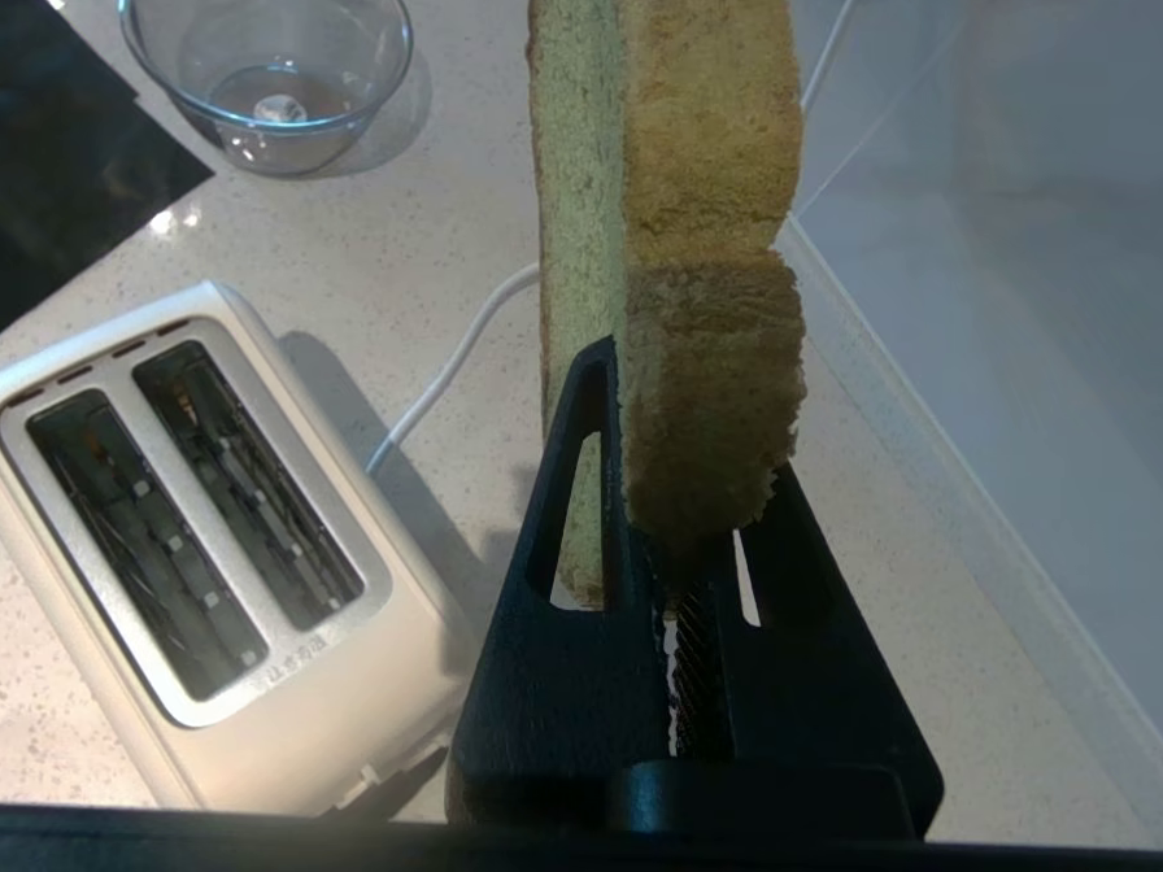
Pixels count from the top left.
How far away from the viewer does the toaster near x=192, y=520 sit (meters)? 0.327 meters
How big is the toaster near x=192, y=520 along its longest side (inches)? 8.4 inches
